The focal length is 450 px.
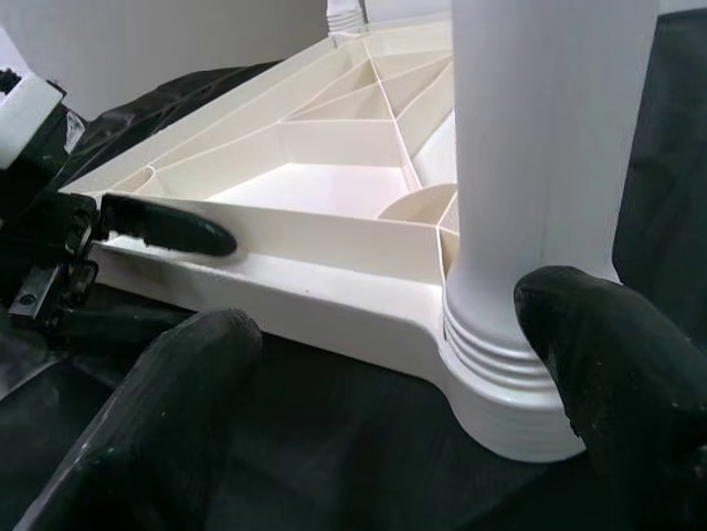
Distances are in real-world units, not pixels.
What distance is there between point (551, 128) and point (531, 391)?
0.214ft

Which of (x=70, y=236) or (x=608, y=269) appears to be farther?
(x=70, y=236)

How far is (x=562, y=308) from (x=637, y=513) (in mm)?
33

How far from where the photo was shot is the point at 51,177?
0.160 metres

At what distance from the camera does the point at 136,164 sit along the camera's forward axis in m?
0.305

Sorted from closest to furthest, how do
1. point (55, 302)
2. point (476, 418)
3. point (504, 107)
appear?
point (504, 107)
point (476, 418)
point (55, 302)

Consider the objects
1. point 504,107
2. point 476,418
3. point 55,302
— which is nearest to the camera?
point 504,107

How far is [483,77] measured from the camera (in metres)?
0.085

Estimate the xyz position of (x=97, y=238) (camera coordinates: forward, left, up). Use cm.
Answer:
(22.3, 12.8, 1.1)

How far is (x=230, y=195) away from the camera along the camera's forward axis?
0.304m

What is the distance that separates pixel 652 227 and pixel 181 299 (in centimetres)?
22.6

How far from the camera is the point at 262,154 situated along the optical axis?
32.6 cm

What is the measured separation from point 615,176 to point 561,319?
0.033m

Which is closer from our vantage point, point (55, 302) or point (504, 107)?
point (504, 107)

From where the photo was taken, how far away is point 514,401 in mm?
114

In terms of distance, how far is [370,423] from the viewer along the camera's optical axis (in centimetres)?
15.3

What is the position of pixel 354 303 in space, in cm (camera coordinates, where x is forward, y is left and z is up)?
(16.1, 0.0, -1.6)

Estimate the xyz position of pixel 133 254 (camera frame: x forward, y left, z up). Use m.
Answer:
(0.232, 0.115, 0.003)

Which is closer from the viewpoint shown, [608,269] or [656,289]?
[608,269]

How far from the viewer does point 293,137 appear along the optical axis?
12.73 inches

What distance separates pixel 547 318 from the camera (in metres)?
0.087

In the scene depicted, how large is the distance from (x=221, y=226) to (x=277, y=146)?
13.1 centimetres
